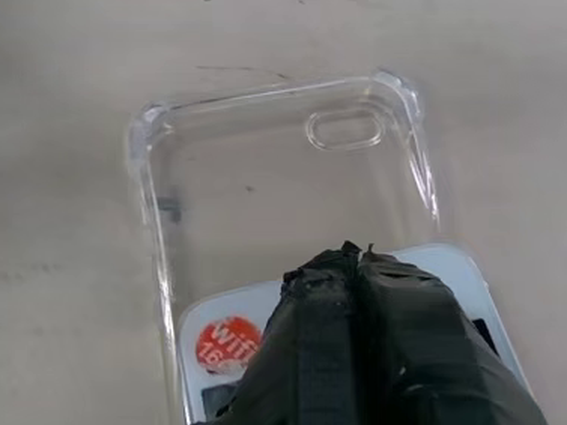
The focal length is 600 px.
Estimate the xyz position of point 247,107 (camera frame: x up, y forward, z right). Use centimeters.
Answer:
(2.2, 12.3, -0.7)

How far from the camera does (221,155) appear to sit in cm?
11.8

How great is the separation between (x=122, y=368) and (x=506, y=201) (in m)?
0.080

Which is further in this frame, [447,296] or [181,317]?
[181,317]

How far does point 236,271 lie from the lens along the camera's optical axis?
11.0 cm

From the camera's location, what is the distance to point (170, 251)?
0.361 feet

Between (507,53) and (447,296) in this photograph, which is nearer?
(447,296)

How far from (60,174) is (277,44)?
0.173 feet

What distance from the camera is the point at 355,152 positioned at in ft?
0.396

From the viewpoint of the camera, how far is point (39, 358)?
101 mm

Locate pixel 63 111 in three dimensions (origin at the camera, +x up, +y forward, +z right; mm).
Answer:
(20, 118, -43)

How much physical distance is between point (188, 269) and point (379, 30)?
68mm

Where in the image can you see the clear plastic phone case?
(268, 165)

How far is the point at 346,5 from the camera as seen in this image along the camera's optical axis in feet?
0.441

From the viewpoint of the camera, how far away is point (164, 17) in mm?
129

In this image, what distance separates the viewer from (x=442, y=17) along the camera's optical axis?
13.6cm

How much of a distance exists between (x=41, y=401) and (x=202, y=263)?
36 millimetres
